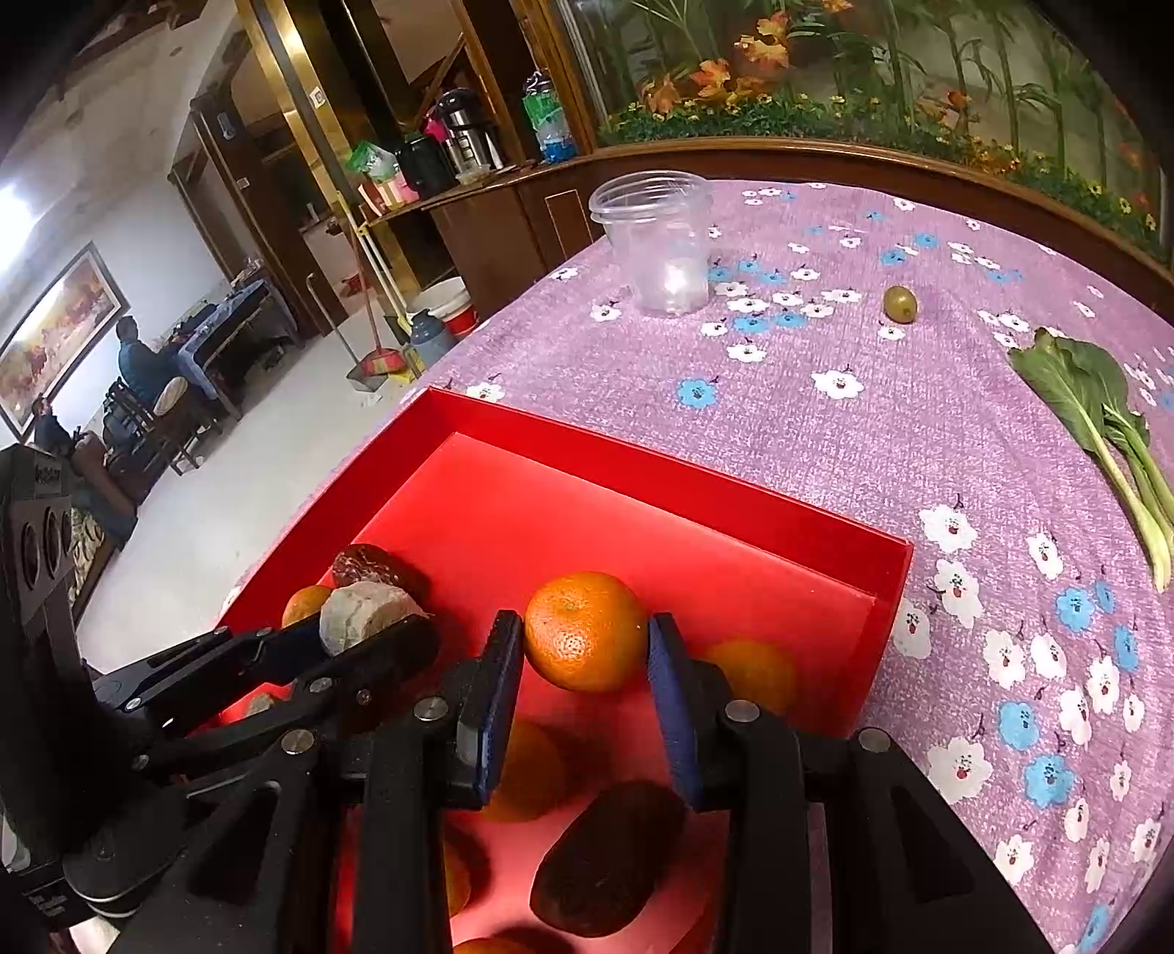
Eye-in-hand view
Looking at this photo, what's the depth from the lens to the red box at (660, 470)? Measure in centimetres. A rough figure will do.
The red box at (660, 470) sits about 16 centimetres away.

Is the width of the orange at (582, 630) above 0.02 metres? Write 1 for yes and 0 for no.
1

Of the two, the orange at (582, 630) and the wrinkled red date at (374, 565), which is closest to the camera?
The orange is the nearer one.

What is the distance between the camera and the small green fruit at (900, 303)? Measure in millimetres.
It's roughly 202 millimetres from the lens.

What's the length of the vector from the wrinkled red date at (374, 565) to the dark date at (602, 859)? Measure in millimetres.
Around 141 millimetres.

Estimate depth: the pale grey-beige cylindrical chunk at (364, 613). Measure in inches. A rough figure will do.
5 inches.

